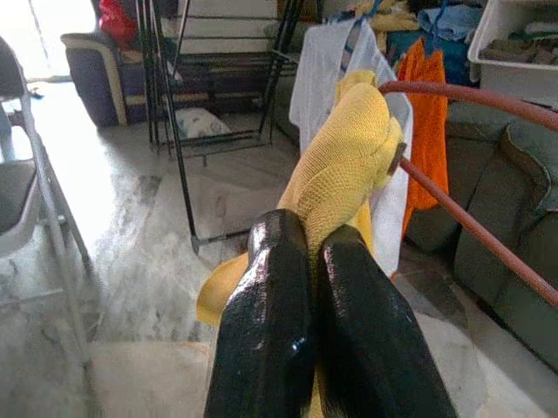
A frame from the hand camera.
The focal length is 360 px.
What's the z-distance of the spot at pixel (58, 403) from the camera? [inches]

30.6 inches

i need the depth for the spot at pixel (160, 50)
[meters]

1.065 meters

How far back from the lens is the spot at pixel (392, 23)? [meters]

1.151 meters

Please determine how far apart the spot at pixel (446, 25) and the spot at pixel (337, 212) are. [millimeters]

1255 millimeters

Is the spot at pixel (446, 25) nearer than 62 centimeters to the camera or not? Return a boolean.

false

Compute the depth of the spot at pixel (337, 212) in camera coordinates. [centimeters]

8.4 centimeters

